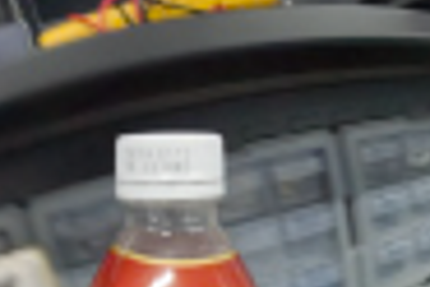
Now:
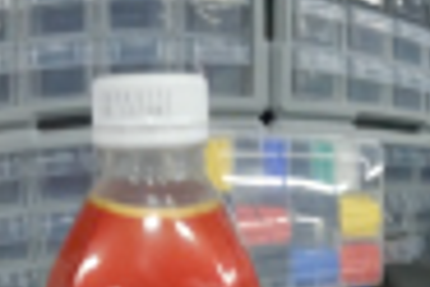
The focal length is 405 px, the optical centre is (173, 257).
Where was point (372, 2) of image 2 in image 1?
[425, 165]
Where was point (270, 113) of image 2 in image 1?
out of view
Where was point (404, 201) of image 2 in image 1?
out of view
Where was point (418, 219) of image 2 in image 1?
out of view
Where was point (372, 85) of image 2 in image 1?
out of view
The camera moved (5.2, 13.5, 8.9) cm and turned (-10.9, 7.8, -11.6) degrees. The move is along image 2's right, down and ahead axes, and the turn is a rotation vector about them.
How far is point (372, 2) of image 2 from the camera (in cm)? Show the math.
Match in image 1: (425, 165)
Lens distortion: too large to triangulate
Depth ≈ 30.3 cm
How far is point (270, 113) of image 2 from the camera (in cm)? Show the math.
Match in image 1: out of view, so can't triangulate
Depth ≈ 33.6 cm
